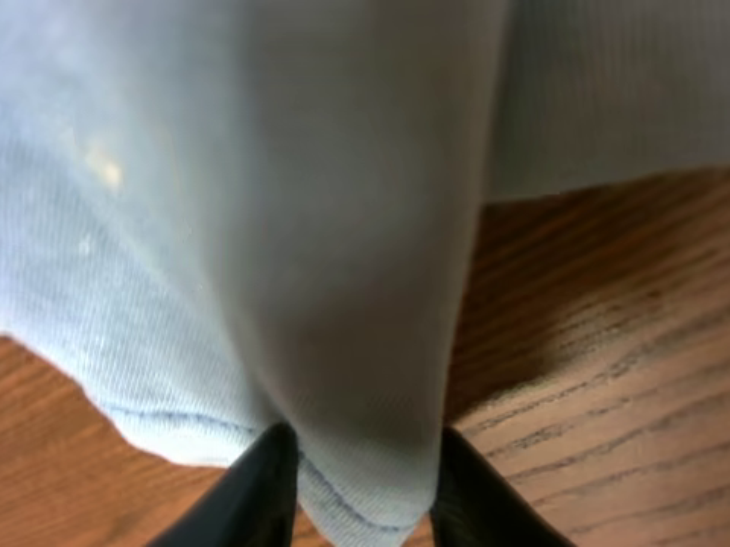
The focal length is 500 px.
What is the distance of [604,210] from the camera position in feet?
0.249

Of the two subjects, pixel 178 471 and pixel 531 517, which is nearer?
pixel 531 517

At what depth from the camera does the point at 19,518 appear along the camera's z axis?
161 mm

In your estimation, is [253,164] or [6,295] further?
[6,295]

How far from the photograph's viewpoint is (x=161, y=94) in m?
0.078

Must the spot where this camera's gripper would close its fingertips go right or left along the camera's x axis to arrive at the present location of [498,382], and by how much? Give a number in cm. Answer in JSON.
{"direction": "right", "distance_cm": 2.7}

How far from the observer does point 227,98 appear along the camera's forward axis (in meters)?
0.076

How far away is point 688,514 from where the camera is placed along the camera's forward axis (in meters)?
0.102

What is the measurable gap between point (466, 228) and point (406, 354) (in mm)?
27

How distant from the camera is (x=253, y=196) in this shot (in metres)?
0.082

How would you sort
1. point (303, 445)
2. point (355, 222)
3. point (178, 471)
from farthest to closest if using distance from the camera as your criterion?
point (178, 471) → point (303, 445) → point (355, 222)

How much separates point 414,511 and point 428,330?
0.042m

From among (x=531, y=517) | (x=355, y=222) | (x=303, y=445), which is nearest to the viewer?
(x=531, y=517)

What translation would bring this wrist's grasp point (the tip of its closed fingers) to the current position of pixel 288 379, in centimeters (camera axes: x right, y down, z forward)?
(-1.4, -1.3, 0.3)

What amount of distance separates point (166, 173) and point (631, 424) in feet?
0.319

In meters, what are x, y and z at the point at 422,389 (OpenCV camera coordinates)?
(0.011, 0.022, 0.095)

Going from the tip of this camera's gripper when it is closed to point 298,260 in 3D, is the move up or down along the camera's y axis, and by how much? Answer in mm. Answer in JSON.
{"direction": "up", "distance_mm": 37}

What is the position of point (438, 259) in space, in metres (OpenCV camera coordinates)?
(0.012, -0.002, 0.082)

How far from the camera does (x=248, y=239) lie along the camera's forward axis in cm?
8.6

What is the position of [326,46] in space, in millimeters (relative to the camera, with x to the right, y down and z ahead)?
(-5, -32, 69)

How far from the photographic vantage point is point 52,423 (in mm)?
132

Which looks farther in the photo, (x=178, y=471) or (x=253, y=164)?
(x=178, y=471)

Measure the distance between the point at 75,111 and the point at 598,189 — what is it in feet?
0.284

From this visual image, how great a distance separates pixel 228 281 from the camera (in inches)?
3.59

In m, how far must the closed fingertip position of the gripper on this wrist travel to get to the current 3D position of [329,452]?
0.009

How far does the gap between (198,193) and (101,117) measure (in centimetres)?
2.1

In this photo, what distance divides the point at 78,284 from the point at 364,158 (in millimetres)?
67
